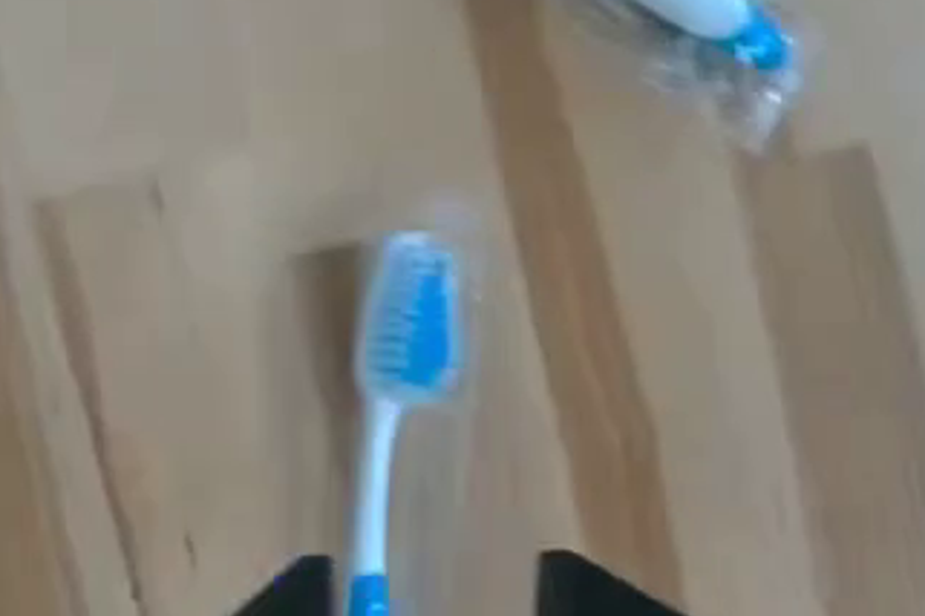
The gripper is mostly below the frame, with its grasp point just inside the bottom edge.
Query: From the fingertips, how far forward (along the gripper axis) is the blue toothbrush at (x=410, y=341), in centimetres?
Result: Approx. 6.8 centimetres.
